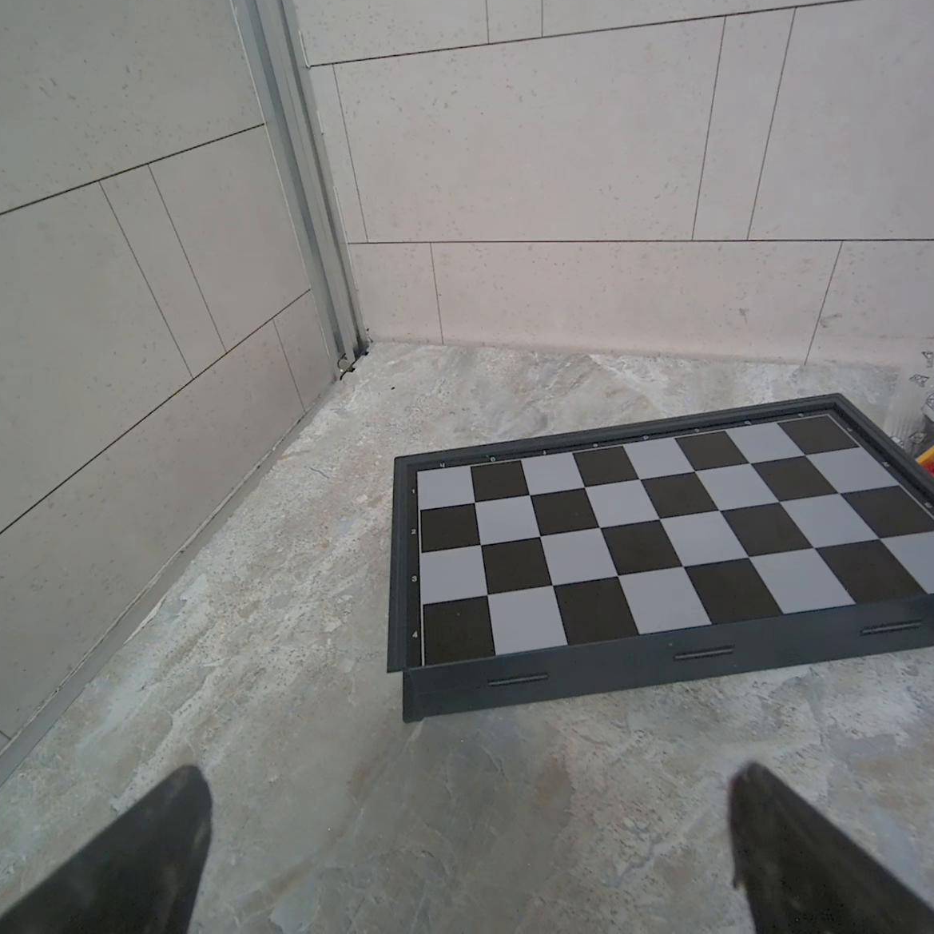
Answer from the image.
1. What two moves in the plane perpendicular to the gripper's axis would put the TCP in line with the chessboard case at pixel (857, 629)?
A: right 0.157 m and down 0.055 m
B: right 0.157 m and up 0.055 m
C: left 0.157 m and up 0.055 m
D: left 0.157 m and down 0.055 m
A
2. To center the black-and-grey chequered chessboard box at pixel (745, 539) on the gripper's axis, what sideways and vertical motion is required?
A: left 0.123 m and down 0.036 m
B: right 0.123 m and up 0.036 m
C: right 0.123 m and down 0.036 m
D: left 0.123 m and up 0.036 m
C
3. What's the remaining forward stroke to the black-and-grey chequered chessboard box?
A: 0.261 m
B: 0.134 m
B
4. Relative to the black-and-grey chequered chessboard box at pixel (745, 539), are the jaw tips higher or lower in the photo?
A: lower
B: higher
A
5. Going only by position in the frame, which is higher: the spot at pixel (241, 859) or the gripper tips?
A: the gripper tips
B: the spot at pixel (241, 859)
A
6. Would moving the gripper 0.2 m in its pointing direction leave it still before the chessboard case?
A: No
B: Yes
A
